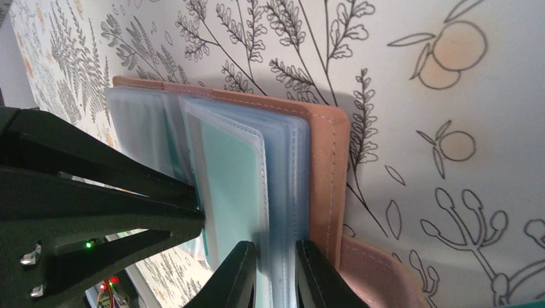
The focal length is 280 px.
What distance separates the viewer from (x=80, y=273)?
0.114m

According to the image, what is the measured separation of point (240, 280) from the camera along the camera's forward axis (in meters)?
0.067

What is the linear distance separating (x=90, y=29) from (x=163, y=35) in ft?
0.330

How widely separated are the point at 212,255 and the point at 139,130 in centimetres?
7.9

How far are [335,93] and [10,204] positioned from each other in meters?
0.100

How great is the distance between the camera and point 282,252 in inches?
3.75

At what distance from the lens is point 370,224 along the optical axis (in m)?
0.081

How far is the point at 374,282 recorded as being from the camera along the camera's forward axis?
0.281 feet

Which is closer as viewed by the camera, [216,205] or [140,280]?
[216,205]

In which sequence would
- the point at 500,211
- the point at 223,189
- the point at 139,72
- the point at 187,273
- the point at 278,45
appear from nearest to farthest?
the point at 500,211, the point at 278,45, the point at 223,189, the point at 139,72, the point at 187,273

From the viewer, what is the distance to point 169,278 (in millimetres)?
236

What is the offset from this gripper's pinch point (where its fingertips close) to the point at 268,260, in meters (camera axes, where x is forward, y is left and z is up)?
(0.002, 0.004, -0.003)

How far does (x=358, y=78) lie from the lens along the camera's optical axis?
0.070m

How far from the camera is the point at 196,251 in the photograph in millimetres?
165

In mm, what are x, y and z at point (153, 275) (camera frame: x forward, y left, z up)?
(269, 118, -117)

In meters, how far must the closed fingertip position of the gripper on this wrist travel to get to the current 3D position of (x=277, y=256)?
0.002

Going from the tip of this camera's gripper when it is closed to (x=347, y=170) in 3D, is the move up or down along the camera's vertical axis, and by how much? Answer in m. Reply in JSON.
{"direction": "up", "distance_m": 0.030}

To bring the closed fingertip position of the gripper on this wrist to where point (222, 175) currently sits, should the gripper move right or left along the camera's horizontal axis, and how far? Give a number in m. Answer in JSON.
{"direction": "left", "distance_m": 0.022}

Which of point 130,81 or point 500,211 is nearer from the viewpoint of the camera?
point 500,211

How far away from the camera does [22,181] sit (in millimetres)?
86

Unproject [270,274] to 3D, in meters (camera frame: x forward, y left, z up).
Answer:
(0.099, 0.001, -0.043)

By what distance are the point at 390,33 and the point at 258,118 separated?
43 millimetres

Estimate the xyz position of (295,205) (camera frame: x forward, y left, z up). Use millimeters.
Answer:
(88, -7, -16)

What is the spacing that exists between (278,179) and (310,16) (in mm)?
47

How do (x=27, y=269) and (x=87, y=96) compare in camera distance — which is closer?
(x=27, y=269)

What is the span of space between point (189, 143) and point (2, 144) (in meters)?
0.065

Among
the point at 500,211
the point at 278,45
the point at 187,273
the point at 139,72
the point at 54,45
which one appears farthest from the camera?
the point at 54,45
